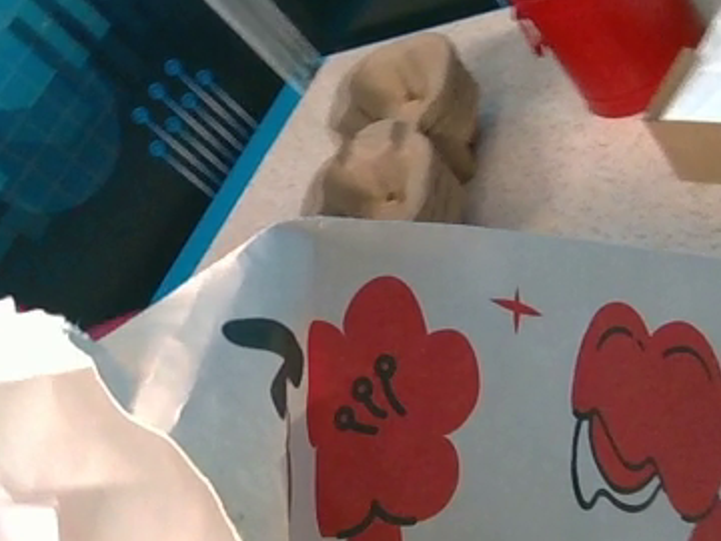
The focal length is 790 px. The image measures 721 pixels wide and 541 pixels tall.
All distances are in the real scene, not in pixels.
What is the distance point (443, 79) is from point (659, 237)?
20.1 centimetres

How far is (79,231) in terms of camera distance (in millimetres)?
872

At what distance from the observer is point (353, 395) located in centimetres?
10.7

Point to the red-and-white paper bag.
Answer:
(577,417)

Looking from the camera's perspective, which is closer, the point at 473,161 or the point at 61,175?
the point at 473,161

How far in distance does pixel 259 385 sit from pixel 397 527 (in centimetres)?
3.9

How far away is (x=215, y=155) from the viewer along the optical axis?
0.98 m

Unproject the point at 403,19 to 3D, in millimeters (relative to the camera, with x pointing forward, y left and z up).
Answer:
(900, -46, 278)

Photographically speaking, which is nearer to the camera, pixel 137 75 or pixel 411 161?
pixel 411 161

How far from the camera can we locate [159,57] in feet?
3.04

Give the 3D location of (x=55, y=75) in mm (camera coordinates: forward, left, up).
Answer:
(849, 337, 216)

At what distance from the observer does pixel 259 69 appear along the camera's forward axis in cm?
101.6

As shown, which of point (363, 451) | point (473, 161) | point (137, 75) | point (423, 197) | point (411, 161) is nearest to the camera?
point (363, 451)

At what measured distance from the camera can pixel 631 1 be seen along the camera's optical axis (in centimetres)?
52.2

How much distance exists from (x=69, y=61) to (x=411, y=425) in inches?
33.69

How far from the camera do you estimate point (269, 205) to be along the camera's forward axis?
2.828 feet

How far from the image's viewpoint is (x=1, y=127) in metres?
0.81

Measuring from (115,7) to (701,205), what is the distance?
67.8 centimetres
